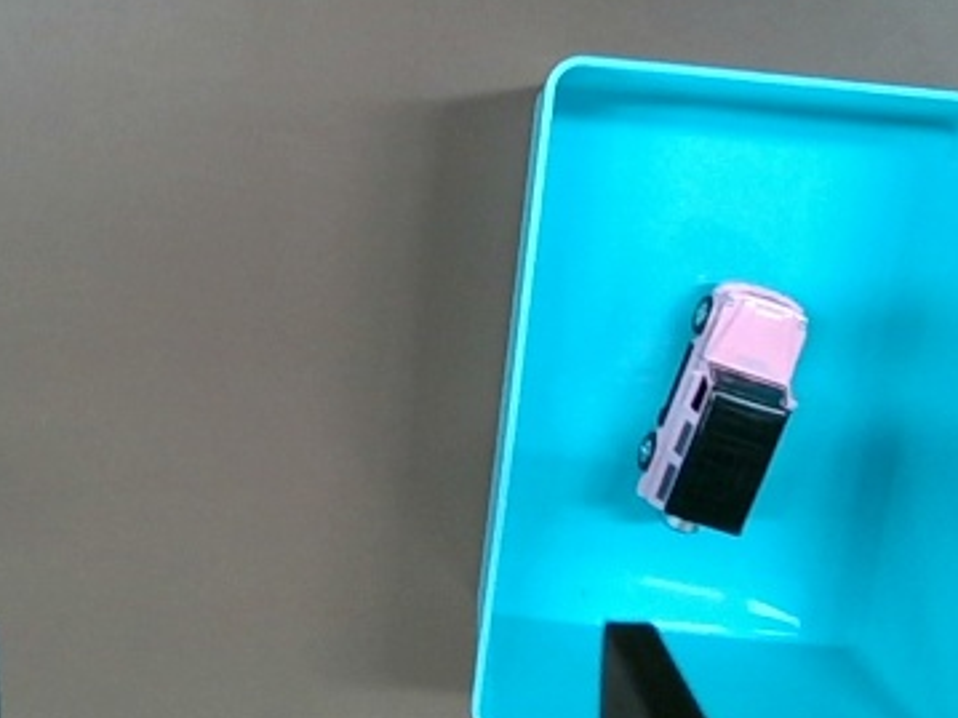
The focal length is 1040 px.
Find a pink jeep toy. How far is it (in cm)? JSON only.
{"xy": [705, 457], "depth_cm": 51.5}
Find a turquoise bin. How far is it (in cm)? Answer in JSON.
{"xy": [919, 217], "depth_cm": 54.4}
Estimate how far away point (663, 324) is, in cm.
55.8
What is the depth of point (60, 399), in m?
0.571
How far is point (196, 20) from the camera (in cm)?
53.8
